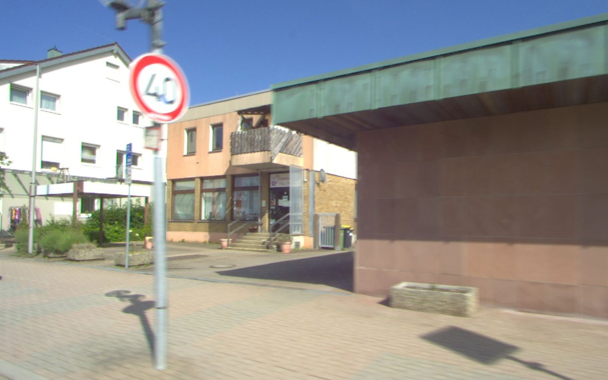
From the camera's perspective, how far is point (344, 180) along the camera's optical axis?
20626 millimetres

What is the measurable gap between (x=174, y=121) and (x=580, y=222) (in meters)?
5.34

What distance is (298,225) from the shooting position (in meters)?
18.2

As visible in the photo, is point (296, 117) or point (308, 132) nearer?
point (296, 117)

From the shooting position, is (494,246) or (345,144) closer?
(494,246)

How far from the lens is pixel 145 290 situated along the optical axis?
26.1ft

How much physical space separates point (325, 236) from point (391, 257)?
39.7 feet

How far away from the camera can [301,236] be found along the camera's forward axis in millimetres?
18083

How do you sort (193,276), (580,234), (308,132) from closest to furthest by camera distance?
(580,234)
(308,132)
(193,276)

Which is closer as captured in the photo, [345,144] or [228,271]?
[345,144]

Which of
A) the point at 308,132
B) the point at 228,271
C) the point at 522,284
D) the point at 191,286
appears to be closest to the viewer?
the point at 522,284

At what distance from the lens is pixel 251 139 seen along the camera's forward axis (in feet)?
56.6

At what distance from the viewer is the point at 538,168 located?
555cm

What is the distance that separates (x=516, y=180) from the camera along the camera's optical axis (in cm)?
569

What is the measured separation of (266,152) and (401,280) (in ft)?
36.5

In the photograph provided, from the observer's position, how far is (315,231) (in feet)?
59.2

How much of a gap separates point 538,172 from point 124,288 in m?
7.99

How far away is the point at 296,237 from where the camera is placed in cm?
1779

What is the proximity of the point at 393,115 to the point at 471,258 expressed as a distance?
2474 millimetres

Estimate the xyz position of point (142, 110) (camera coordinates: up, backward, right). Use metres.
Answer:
(0.67, -3.58, -1.42)

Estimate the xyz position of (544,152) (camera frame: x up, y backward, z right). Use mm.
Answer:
(532, -5529, 3492)

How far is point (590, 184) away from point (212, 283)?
7240 mm

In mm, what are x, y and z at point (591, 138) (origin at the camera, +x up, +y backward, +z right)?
(690, -5202, 3942)
